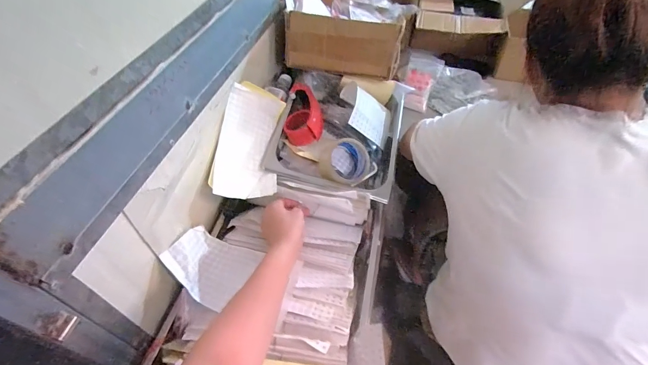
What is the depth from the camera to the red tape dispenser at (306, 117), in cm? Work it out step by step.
Edge pixels: (307, 85), (296, 146)
Physical size parallel to the image plane ~ 13.4 cm
Apparent size = sqrt((307 - 296)**2 + (146 - 85)**2) = 62 px
Focal length ~ 330 px
Depth = focal length * physical size / apparent size = 330 * 13.4 / 62 = 71.3 cm
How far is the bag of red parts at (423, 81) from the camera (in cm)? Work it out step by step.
Edge pixels: (428, 53), (410, 109)
Physical size parallel to the image plane ~ 15.9 cm
Apparent size = sqrt((428 - 410)**2 + (109 - 53)**2) = 59 px
Depth = focal length * physical size / apparent size = 330 * 15.9 / 59 = 88.9 cm
